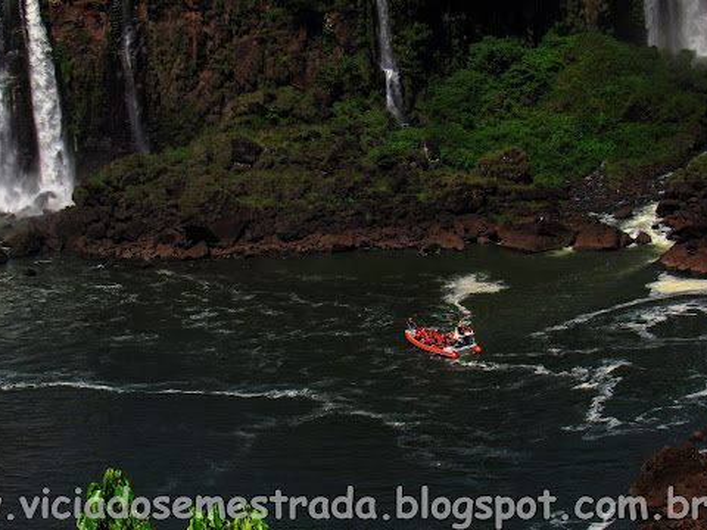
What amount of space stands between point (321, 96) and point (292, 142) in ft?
14.1

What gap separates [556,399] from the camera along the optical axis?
41.4m

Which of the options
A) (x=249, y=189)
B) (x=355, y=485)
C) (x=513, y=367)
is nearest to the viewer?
(x=355, y=485)

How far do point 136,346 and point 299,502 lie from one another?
1690cm

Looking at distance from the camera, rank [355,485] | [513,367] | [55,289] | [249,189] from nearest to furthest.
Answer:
[355,485] < [513,367] < [55,289] < [249,189]

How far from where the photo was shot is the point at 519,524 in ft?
108

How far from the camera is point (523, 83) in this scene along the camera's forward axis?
7958 centimetres

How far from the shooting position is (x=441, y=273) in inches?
2311

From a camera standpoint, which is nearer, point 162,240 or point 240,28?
point 162,240

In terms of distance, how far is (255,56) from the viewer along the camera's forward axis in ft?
252

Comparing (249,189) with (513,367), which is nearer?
(513,367)

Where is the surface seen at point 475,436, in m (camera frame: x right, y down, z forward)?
(3.98, 5.63, 38.62)

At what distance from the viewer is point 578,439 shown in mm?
37922

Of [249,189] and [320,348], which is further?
[249,189]

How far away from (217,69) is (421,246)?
2218cm

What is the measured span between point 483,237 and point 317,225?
9.18 m

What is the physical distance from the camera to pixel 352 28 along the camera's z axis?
77401mm

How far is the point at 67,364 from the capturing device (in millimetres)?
47149

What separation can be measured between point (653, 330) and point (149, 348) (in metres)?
20.8

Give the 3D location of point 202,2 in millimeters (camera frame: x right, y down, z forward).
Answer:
(-9837, -17132, 76267)

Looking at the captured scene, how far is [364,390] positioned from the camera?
43.2m

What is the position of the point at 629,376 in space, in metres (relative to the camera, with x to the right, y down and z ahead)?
(10.09, 4.06, 43.19)

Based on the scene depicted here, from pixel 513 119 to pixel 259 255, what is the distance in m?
22.4
